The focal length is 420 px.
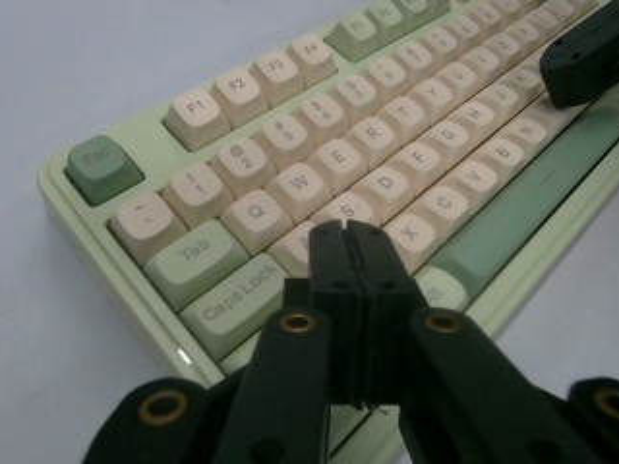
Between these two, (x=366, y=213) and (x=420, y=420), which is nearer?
(x=420, y=420)

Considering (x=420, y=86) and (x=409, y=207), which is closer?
(x=409, y=207)

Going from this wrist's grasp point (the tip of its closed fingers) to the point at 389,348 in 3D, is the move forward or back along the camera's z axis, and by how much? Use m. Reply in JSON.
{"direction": "back", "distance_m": 0.036}

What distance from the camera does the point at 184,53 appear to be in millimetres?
225

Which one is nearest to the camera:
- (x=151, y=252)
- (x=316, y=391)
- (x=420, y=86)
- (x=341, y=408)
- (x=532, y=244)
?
(x=316, y=391)

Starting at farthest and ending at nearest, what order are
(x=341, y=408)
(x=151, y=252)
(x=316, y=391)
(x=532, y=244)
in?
(x=532, y=244), (x=151, y=252), (x=341, y=408), (x=316, y=391)

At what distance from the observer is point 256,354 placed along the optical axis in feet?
0.207

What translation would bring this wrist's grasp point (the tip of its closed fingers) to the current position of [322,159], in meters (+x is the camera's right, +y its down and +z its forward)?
(-0.003, -0.032, 0.037)

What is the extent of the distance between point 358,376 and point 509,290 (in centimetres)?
8.0

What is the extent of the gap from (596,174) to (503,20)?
0.314 feet

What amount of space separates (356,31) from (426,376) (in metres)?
0.164

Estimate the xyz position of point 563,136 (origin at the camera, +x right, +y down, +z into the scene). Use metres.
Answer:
(0.106, -0.040, 0.177)

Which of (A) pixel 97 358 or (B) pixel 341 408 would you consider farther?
(A) pixel 97 358

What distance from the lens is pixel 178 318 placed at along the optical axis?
0.397ft

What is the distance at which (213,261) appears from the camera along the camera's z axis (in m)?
0.124

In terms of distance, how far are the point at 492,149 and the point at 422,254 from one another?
59 millimetres

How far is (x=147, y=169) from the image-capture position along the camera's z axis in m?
0.143

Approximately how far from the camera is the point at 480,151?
165mm

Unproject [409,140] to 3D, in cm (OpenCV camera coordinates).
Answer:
(3.9, -3.6, 16.7)

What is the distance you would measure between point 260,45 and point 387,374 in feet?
0.684

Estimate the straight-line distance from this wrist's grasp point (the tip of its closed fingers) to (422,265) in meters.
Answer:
0.038

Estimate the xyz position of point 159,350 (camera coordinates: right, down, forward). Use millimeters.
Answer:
(-43, 34, 118)

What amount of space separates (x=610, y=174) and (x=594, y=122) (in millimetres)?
25

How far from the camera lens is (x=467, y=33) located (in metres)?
0.199

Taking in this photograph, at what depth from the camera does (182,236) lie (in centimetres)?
12.7

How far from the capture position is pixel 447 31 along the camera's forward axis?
199 millimetres

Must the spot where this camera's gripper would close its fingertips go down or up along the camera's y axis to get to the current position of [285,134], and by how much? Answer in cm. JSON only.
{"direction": "up", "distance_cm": 4.2}
